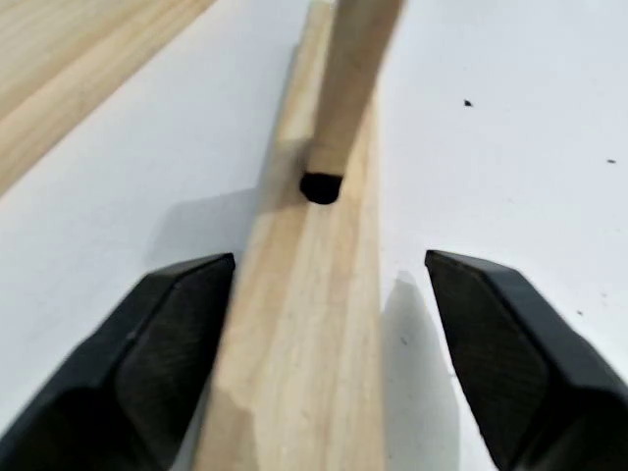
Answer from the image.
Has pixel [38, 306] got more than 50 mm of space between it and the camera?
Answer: Yes
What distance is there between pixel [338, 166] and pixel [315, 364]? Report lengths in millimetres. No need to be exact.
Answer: Just about 50 mm.
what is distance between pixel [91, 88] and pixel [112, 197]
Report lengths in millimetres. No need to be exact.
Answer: Around 65 mm, point to point.
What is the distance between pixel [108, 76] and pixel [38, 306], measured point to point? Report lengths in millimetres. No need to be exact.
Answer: They're about 111 mm apart.
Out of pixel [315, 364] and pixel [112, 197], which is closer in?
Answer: Pixel [315, 364] is closer to the camera.
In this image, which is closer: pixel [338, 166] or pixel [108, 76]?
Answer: Pixel [338, 166].
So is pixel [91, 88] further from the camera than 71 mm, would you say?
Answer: Yes
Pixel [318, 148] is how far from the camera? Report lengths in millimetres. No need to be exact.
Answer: It's 75 mm away.
